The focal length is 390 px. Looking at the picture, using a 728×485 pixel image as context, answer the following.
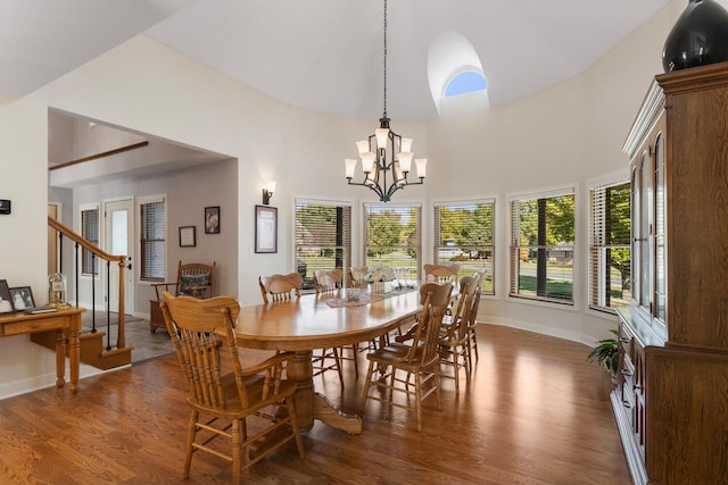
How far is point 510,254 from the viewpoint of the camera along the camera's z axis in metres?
5.93

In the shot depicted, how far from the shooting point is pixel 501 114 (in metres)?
5.93

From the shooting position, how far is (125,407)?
9.87ft

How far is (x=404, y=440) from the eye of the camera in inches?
97.7

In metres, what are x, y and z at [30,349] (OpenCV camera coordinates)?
(-2.91, 0.93, 3.41)

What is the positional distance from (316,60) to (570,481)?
5591mm

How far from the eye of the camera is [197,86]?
4.78m

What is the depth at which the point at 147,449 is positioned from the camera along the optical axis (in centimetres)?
238

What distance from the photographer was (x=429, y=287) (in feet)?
8.73

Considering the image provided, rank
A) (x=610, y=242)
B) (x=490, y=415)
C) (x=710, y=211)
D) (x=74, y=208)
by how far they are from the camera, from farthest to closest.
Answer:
(x=74, y=208) > (x=610, y=242) > (x=490, y=415) > (x=710, y=211)

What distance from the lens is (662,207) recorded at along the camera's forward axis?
6.40ft

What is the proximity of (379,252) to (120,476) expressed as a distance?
5.09m

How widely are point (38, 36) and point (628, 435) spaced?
410 cm

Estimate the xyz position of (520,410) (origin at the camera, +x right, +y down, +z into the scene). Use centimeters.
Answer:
(117, 126, 293)

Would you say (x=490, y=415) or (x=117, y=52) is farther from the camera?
(x=117, y=52)

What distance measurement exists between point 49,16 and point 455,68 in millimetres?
5603

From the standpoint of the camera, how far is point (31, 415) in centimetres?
288

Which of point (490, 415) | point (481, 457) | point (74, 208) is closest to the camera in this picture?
point (481, 457)

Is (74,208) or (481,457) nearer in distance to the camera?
(481,457)

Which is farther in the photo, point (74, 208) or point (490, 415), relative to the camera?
point (74, 208)

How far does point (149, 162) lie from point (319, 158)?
2.49 metres

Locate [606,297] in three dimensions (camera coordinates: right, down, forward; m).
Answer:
(2.89, 0.65, 4.66)

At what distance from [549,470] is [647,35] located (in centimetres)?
427
